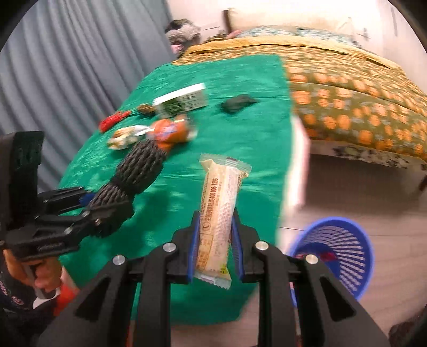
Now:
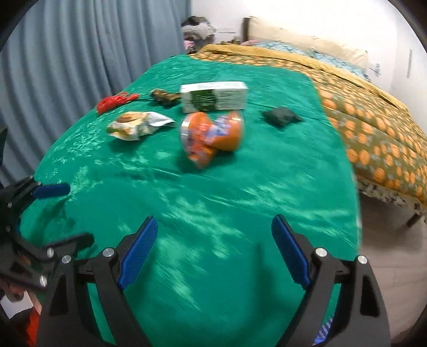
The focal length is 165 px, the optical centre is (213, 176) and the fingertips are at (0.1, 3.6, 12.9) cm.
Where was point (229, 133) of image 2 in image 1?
[177, 130]
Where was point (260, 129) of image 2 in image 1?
[216, 119]
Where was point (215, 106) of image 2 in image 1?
[183, 109]
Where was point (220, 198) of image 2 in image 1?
[174, 174]
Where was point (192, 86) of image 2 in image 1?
[162, 98]
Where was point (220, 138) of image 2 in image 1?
[172, 135]
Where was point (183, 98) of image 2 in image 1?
[158, 109]
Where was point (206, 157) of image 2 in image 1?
[166, 149]
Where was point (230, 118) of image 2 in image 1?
[179, 120]
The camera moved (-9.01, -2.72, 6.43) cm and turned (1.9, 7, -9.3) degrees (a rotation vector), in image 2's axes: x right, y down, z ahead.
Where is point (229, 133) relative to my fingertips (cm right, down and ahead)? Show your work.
Match in image 1: (177, 130)
Lens distortion: small
Without the rotation = (177, 130) rotated by (-1.9, -7, 9.3) degrees = (164, 127)
Shift in x = 164 - 229 = -65 px
Pixels from centre = 164 - 213 = -49 px
Depth = (focal length · move right - pixels from centre · move ahead) / shift = (165 · (-9.01) - (-49) · 6.43) / (-65) = (-1486.65 - (-315.07)) / (-65) = -1171.58 / (-65) = 18.0 cm
Right of the camera ≈ 1.8 cm
Down from the camera ≈ -4.9 cm
Offset = (right, down, depth) - fingertips = (1.8, -4.9, 18.0) - (0.1, 3.6, 12.9) = (1.7, -8.5, 5.1) cm
Is that point where the fingertips would close? no
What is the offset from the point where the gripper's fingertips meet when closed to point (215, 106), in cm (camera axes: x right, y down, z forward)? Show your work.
Match in image 1: (183, 109)
Lens distortion: small
Without the rotation = (183, 109) rotated by (-1.9, -7, 9.3) degrees = (173, 108)
Shift in x = 173 - 215 = -42 px
Pixels from centre = 173 - 213 = -40 px
Depth = (focal length · move right - pixels from centre · move ahead) / shift = (165 · (-9.01) - (-40) · 6.43) / (-42) = (-1486.65 - (-257.2)) / (-42) = -1229.45 / (-42) = 29.3 cm
Right of the camera ≈ 0.4 cm
Down from the camera ≈ -13.3 cm
Offset = (right, down, depth) - fingertips = (0.4, -13.3, 29.3) - (0.1, 3.6, 12.9) = (0.3, -16.9, 16.4) cm
Is that point where the fingertips would close? no
